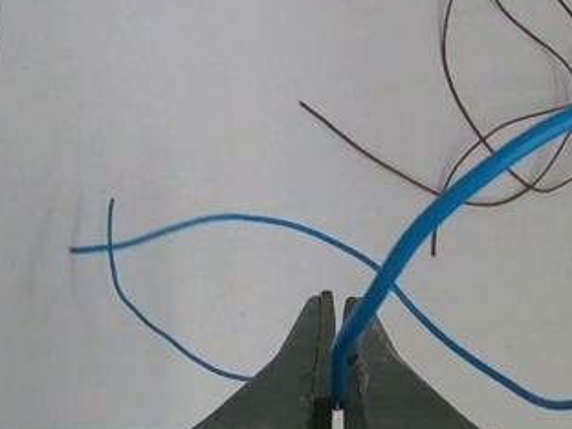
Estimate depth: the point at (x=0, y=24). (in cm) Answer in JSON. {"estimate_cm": 35.5}
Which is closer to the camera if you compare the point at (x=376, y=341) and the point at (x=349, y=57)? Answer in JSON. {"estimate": "point at (x=376, y=341)"}
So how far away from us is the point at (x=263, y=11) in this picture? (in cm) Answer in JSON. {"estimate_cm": 39.3}
